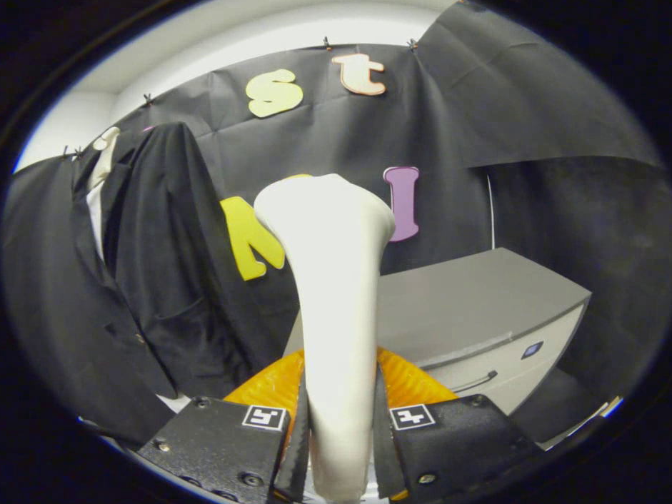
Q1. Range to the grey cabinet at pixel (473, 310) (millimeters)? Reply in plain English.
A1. The distance from the camera to the grey cabinet at pixel (473, 310) is 302 mm.

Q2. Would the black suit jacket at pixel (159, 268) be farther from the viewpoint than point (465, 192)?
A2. nope

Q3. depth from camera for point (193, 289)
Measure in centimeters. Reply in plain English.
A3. From the viewpoint of this photo, point (193, 289) is 29.1 cm away.

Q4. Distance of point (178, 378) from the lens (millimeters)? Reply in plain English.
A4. The distance between the lens and point (178, 378) is 287 mm.

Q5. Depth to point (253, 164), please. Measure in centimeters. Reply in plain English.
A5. The distance from the camera to point (253, 164) is 64.6 cm.

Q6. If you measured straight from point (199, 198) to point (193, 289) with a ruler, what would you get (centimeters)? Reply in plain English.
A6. Measured point to point, point (199, 198) and point (193, 289) are 16.2 cm apart.

